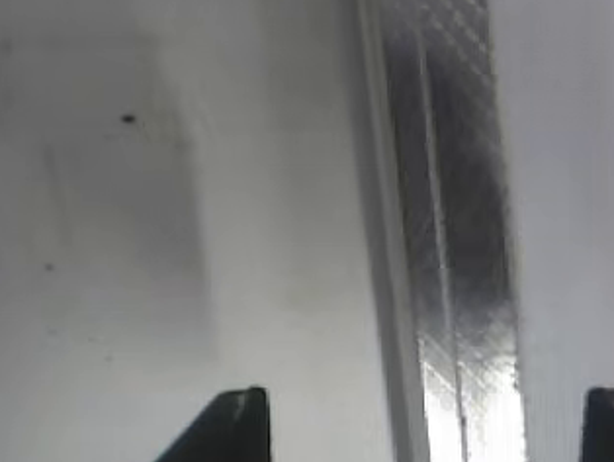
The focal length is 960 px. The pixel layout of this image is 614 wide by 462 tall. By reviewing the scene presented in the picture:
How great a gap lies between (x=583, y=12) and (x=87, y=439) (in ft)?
0.34

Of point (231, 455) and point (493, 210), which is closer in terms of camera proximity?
point (231, 455)

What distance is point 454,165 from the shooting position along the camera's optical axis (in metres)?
0.15

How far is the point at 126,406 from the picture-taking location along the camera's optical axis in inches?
6.29

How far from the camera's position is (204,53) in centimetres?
14.7

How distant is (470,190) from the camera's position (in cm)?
15.6

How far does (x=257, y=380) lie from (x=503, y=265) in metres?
0.04

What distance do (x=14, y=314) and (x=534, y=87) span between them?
0.09 metres

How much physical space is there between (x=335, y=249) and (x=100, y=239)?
0.04 meters

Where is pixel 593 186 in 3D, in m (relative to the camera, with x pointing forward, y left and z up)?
(0.157, -0.048, 0.007)

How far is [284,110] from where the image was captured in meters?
0.15

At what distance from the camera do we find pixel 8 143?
148 millimetres

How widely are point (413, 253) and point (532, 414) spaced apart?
0.04 m

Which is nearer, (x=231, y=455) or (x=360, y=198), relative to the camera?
(x=231, y=455)

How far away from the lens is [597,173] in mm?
157

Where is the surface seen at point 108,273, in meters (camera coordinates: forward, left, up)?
(0.154, 0.031, -0.006)

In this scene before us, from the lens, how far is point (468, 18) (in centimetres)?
14.8

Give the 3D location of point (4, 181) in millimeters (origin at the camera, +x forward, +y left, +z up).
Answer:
(149, 45, 8)

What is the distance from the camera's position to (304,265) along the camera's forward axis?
6.21 inches

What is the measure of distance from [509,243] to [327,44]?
0.04 meters

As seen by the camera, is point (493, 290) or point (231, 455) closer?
point (231, 455)
